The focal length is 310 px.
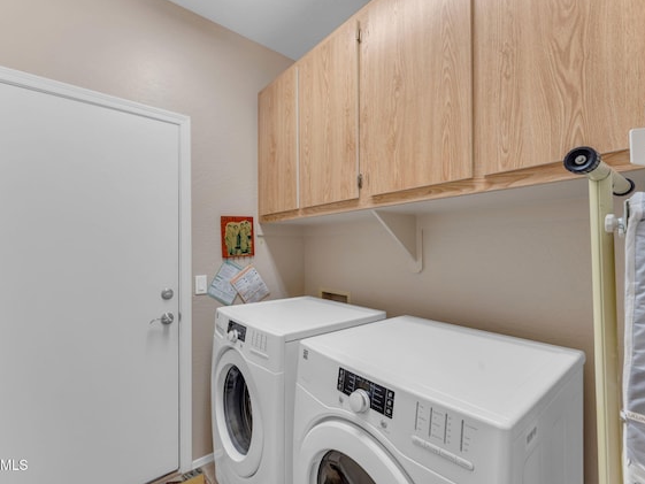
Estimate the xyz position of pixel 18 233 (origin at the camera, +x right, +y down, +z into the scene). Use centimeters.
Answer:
(-133, -4, 132)

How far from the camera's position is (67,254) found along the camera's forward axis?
1.43m

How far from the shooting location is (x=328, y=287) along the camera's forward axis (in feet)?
7.19

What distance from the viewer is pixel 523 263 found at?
1.28 metres

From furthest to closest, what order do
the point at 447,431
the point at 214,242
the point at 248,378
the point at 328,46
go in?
the point at 214,242 > the point at 328,46 > the point at 248,378 > the point at 447,431

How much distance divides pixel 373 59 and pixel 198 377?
77.0 inches

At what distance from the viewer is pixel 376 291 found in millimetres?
1851

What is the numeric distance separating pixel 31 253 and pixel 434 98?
1.80 m

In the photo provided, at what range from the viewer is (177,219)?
5.86 feet

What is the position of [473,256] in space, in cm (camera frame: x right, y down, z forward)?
(68, 7, 144)

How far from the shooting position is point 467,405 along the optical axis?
67cm

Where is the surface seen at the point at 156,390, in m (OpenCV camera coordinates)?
(-0.92, 0.82, 1.70)

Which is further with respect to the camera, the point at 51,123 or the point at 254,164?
the point at 254,164

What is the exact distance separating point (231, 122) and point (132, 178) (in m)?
0.72

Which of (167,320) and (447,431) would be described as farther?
(167,320)

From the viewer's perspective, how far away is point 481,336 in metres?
1.20

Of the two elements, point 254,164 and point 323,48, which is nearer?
point 323,48

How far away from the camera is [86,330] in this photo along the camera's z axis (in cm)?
148

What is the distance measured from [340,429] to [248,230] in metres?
1.48

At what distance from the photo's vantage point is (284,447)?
1.14 m

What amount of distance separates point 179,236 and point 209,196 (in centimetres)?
31

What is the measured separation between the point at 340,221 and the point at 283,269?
61 centimetres

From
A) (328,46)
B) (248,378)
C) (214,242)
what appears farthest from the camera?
(214,242)
